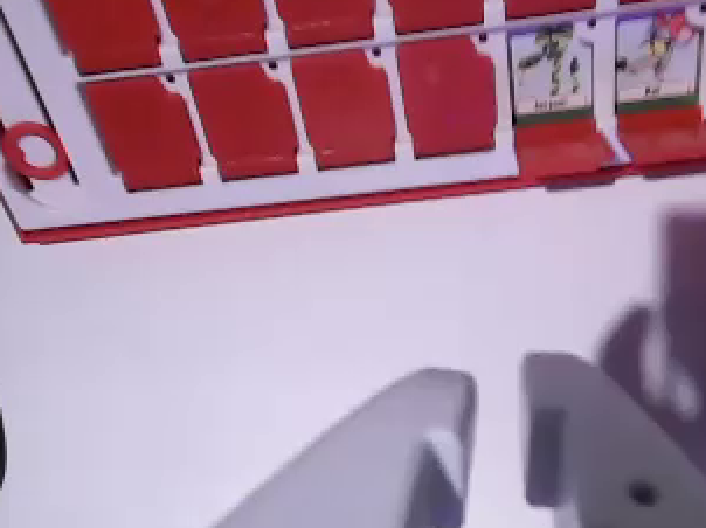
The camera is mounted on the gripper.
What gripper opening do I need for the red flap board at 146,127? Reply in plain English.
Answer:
The real-world width of the red flap board at 146,127 is close to 28 mm.
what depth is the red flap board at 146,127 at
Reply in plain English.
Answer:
The camera's distance to the red flap board at 146,127 comes out to 248 mm.
